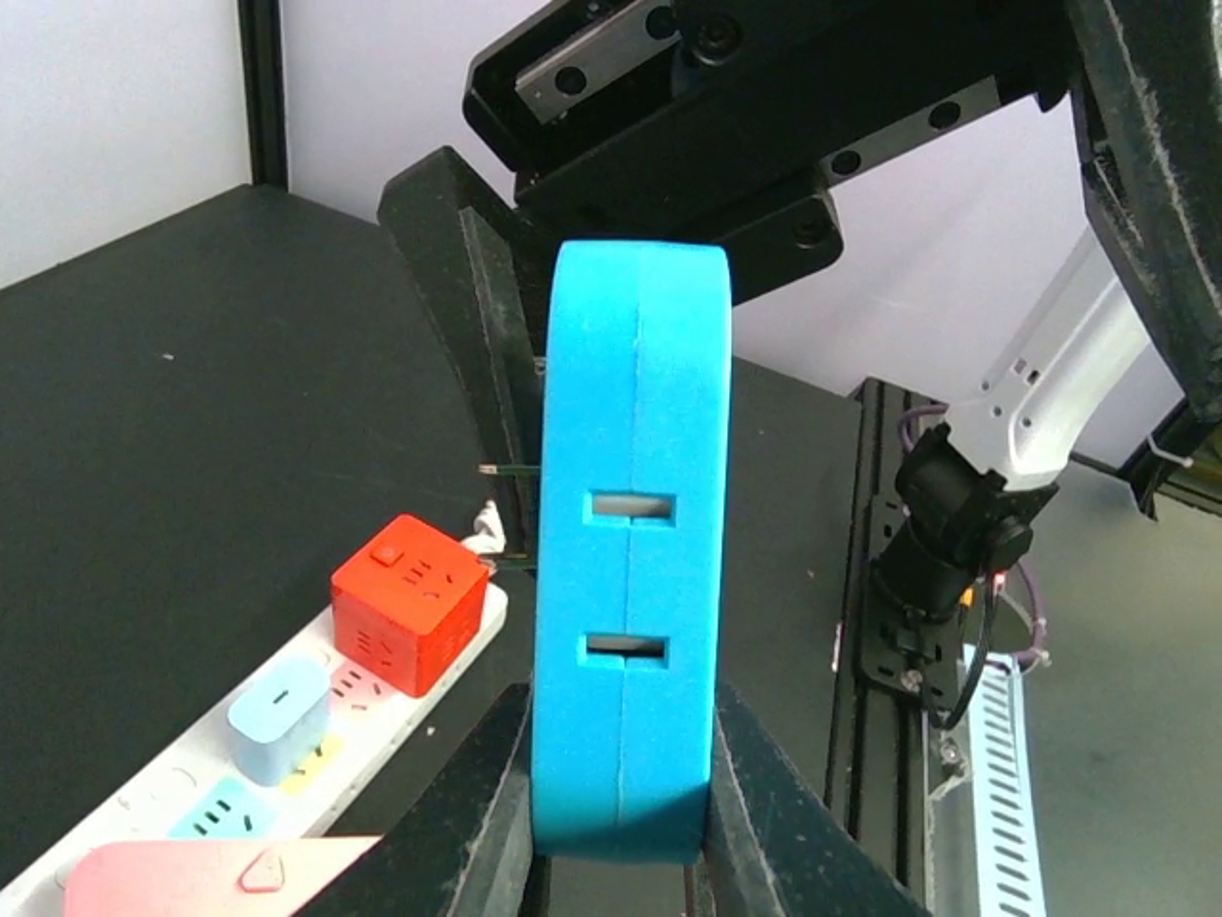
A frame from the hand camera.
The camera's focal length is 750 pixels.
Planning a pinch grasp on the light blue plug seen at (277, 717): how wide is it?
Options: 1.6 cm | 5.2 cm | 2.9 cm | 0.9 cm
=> 5.2 cm
